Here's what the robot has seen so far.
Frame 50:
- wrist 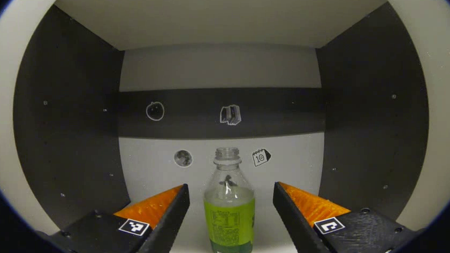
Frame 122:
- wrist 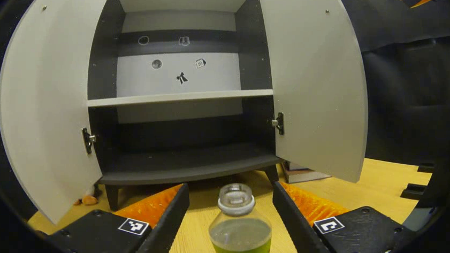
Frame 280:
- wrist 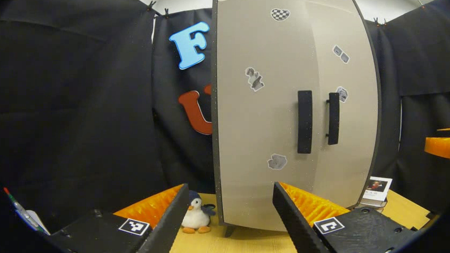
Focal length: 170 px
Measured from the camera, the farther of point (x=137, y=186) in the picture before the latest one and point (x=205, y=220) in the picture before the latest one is point (x=137, y=186) in the picture before the latest one.
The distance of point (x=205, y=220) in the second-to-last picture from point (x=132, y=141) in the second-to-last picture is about 39.0 cm.
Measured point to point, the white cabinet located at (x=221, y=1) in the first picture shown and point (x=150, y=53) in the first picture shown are 21.1 cm apart.
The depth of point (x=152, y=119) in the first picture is 32.9 cm.
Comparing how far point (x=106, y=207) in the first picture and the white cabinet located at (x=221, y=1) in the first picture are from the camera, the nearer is the white cabinet located at (x=221, y=1) in the first picture.
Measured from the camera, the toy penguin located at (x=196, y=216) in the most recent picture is 65.7 cm away.
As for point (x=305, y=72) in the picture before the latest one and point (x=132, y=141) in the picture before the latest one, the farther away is point (x=132, y=141) in the picture before the latest one.
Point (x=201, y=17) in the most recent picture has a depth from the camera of 94.5 cm.
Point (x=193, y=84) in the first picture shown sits 33.1 cm from the camera.
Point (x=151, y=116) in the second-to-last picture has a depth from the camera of 56.6 cm.
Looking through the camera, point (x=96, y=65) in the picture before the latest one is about 32.7 cm away.
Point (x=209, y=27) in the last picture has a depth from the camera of 95.6 cm.
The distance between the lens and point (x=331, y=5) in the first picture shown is 16.2 cm.
